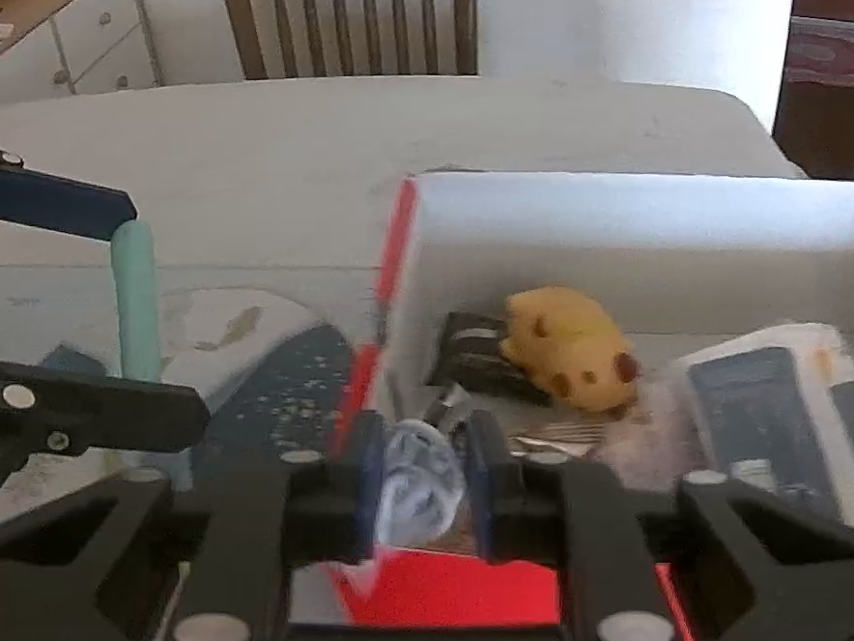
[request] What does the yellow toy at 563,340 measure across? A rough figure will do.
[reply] Looks like 5cm.
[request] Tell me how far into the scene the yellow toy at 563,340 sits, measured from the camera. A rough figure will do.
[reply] I'd estimate 32cm.
